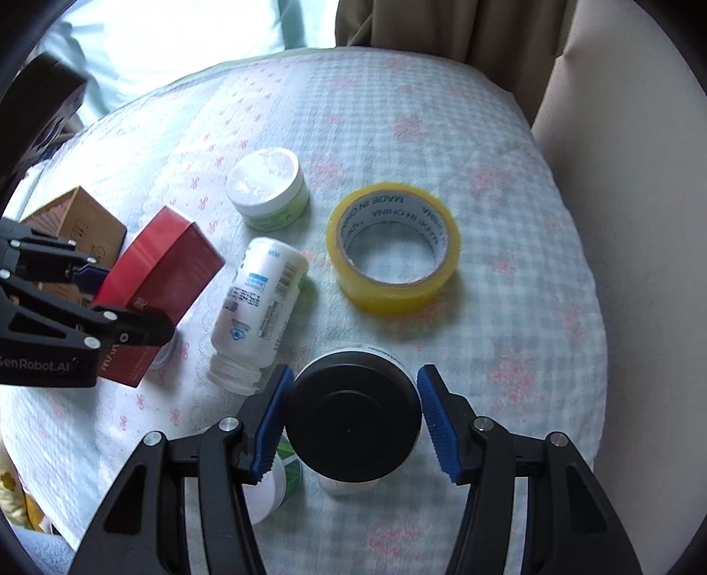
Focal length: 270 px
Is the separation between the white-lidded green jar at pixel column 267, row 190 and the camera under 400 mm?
yes
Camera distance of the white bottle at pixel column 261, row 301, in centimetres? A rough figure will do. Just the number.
17
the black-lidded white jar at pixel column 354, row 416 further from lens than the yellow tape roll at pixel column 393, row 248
no
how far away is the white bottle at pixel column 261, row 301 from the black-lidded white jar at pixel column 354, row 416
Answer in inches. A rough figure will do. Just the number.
4
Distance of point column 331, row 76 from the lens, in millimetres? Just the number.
325
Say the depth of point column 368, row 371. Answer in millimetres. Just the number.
95
